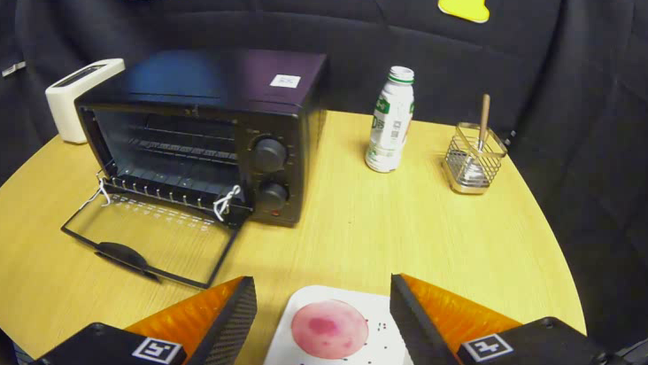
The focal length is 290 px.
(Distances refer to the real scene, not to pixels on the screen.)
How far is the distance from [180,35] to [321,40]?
0.391 m

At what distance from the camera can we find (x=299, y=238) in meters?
0.378

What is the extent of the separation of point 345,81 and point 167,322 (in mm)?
769

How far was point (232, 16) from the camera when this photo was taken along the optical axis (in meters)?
0.598

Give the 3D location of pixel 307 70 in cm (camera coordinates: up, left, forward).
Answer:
(17.5, 2.3, 36.9)

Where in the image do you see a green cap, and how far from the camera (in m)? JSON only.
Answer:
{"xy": [401, 73], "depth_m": 0.403}

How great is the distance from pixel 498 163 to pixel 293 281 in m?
0.401

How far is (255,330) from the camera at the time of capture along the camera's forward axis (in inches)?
10.59

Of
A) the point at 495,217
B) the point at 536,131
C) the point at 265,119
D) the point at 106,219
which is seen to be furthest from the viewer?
the point at 536,131

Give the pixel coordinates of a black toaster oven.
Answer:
(214, 130)

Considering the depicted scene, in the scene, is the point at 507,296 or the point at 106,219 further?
the point at 106,219

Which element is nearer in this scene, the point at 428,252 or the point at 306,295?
the point at 306,295

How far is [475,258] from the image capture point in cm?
35.7

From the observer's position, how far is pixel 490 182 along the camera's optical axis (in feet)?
1.512

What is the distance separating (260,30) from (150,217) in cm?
57.6

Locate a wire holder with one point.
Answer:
(474, 159)

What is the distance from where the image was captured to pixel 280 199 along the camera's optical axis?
33.6 cm

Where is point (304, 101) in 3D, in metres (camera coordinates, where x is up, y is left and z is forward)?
(0.097, 0.021, 0.292)

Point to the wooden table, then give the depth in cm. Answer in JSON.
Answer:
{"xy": [364, 232], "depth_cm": 39.2}

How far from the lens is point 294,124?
0.896ft

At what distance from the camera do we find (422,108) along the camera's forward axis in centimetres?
81.3
